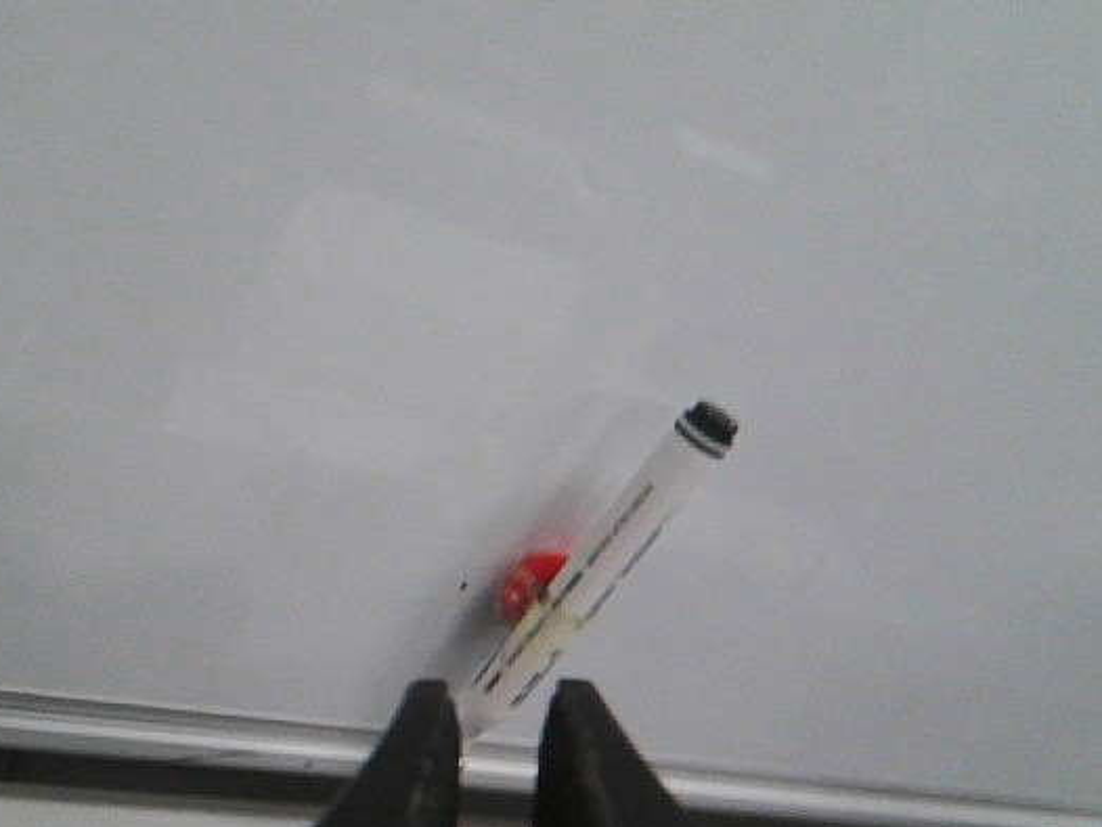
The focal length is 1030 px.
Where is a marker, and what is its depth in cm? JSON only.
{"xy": [698, 440], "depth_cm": 25.2}
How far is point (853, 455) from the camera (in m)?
0.302
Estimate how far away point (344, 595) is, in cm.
29.4
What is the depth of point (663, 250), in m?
0.255
